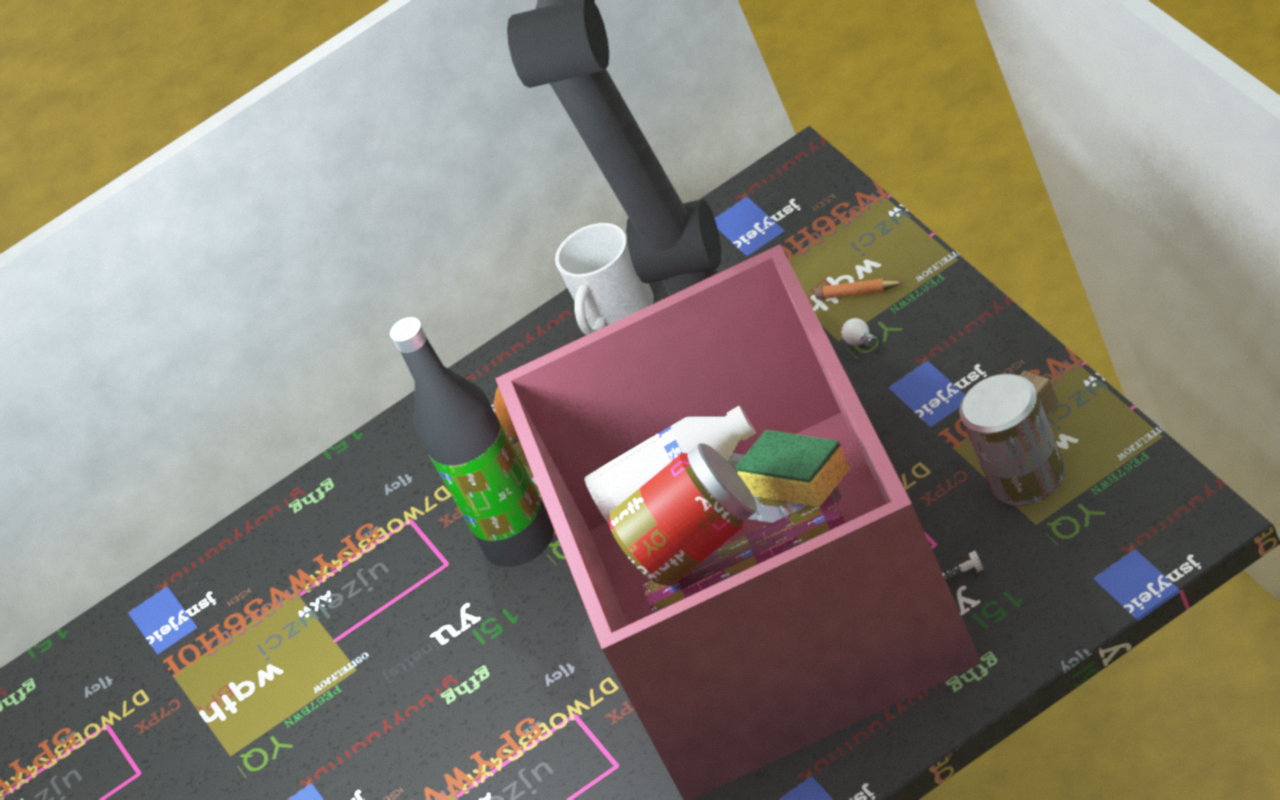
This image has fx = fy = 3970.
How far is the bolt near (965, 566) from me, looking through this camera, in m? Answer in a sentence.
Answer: It's roughly 3.69m from the lens.
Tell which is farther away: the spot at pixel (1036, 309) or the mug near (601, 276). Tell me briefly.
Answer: Farther: the spot at pixel (1036, 309)
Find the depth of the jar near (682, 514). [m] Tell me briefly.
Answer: 3.55m.
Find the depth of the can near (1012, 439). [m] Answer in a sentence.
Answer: Its depth is about 3.68m.
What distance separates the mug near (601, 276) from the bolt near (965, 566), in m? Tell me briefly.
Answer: Roughly 0.58m.
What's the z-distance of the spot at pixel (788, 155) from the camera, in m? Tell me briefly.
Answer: About 4.22m from the camera.
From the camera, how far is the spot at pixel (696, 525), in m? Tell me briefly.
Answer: Looks like 3.55m.
